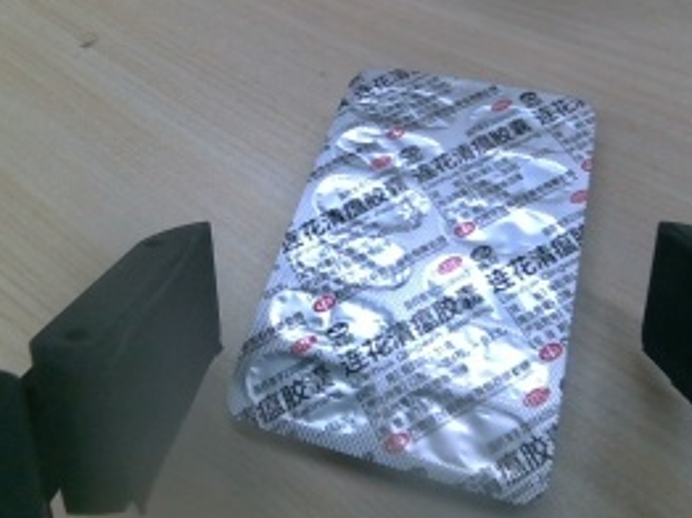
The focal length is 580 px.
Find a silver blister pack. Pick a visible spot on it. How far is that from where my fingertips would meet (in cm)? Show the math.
Where the fingertips would meet: at (424, 249), depth ~ 11.2 cm
Silver blister pack: at (402, 368), depth ~ 10.3 cm
Forward = object depth - fingertip depth = 10.3 - 11.2 = -0.9 cm
Right of the fingertips ~ -0.5 cm
Down from the fingertips ~ 2.1 cm
Distance = sqrt(forward**2 + right**2 + down**2) = sqrt((-0.9)**2 + (-0.5)**2 + 2.1**2) = 2.3 cm
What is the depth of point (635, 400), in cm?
10.6
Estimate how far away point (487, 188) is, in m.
0.119
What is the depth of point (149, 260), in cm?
8.0
